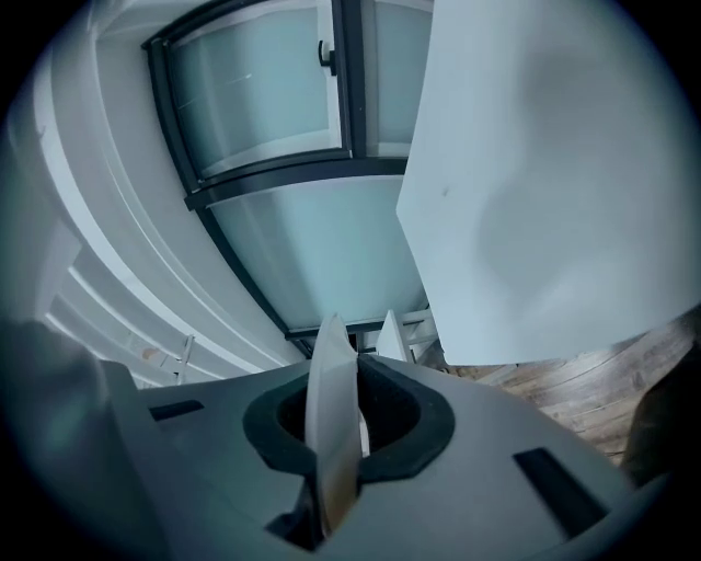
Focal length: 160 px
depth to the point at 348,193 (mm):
818
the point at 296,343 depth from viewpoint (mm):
2015
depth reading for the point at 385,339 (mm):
1130
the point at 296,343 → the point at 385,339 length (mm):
1378
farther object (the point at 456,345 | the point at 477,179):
point at 456,345
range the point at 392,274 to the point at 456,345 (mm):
1023
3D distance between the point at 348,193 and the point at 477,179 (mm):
693
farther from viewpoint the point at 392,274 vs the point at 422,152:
point at 392,274
